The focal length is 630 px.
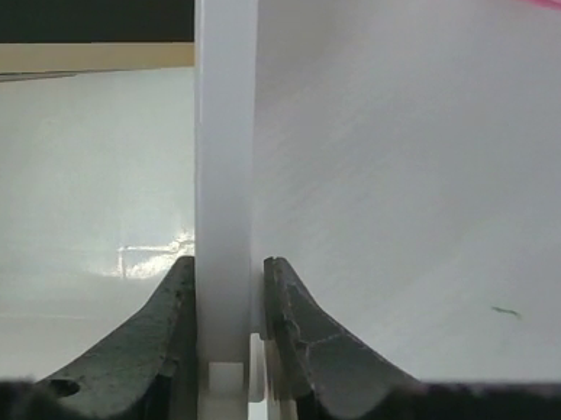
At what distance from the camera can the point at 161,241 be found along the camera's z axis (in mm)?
198

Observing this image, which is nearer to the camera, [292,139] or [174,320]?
[174,320]

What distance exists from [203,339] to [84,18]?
8.4cm

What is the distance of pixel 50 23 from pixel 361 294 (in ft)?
0.404

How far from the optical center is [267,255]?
0.656 feet

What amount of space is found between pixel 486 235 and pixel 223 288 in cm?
11.0

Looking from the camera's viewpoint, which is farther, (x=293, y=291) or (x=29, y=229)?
(x=29, y=229)

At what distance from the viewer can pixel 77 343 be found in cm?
20.7

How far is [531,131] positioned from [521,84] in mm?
14

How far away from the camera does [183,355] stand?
0.292 ft

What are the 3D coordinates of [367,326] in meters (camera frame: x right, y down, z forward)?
(0.028, 0.038, 0.208)

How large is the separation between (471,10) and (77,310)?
0.503 feet

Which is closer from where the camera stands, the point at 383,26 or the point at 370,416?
the point at 370,416

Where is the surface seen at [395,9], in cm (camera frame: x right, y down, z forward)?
(3.2, -5.6, 17.6)

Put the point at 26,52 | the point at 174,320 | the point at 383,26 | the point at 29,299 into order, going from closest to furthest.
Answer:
the point at 174,320 → the point at 26,52 → the point at 383,26 → the point at 29,299

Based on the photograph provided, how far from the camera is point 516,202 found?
194mm

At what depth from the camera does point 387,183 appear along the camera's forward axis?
0.630 feet

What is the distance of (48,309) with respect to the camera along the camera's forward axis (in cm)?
20.6

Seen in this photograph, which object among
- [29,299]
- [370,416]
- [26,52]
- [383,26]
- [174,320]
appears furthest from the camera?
[29,299]

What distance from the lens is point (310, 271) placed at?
0.663 ft

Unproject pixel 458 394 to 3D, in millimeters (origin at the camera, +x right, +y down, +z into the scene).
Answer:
(10, 10, 34)

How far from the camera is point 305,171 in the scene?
0.627ft
